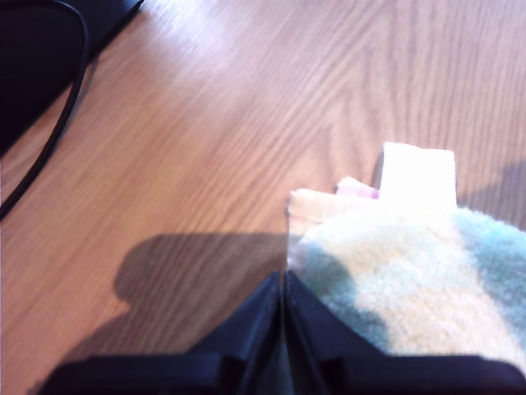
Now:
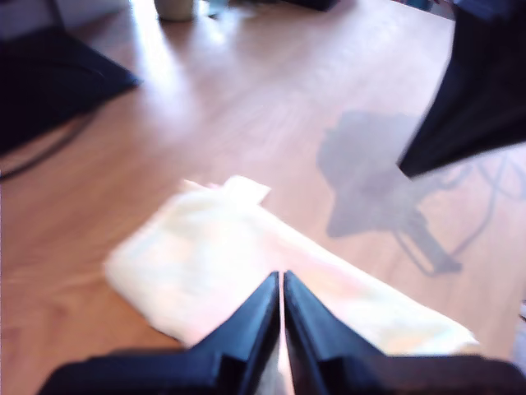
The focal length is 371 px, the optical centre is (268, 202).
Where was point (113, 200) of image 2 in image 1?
[164, 253]
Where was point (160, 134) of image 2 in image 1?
[208, 90]
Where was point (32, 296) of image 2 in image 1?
out of view
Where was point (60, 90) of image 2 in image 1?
[19, 53]
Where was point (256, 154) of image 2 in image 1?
[403, 84]
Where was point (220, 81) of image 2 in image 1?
out of view
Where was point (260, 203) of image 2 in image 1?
[459, 194]
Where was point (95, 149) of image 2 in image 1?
[104, 150]
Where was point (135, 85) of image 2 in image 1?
[137, 10]
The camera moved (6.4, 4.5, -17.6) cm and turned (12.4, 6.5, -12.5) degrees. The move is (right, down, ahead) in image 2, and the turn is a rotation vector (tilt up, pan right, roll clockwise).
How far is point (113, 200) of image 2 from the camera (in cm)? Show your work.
Match in image 1: (164, 253)
Lens distortion: small
Without the rotation = (164, 253) rotated by (-12.4, -6.5, 12.5) degrees = (92, 311)
Disparity in y = 311 - 200 = 111 px
Pixels from centre = 311 - 202 = 109 px
Depth = (focal length * move down - pixels from centre * move ahead) / disparity = (371 * 4.5 - 109 * (-17.6)) / 111 = (1669.5 - (-1918.4)) / 111 = 3587.9 / 111 = 32.3 cm
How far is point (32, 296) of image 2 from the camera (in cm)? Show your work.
Match in image 1: out of view, so can't triangulate
Depth by eye: about 26.4 cm
